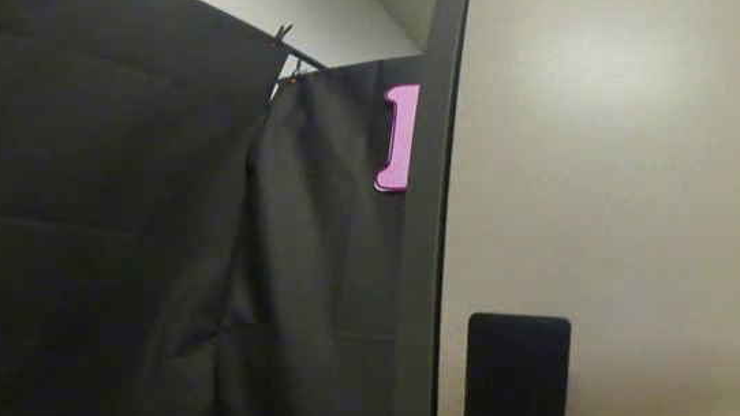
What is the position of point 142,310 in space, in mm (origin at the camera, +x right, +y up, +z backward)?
(-489, -200, -831)

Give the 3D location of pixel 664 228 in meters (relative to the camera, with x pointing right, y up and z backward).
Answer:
(0.098, -0.004, -0.128)

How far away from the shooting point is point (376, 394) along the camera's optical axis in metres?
0.808

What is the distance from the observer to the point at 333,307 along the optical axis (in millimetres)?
925

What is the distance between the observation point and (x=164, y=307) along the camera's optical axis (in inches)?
34.54

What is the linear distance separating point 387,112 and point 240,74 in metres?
0.463

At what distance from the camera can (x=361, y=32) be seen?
84.34 inches

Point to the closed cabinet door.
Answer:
(712,209)

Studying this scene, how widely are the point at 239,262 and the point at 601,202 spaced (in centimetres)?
100.7

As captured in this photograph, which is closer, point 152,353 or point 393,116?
point 152,353

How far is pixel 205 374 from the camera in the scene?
0.884m

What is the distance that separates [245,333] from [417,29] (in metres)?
2.440

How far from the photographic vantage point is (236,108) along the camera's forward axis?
1.200 meters

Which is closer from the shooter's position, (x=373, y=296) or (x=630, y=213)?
(x=630, y=213)

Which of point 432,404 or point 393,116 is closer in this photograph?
point 432,404

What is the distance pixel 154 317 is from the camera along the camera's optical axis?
84.9cm

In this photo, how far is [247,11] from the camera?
138.4 cm

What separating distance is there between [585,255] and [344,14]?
2.179 meters
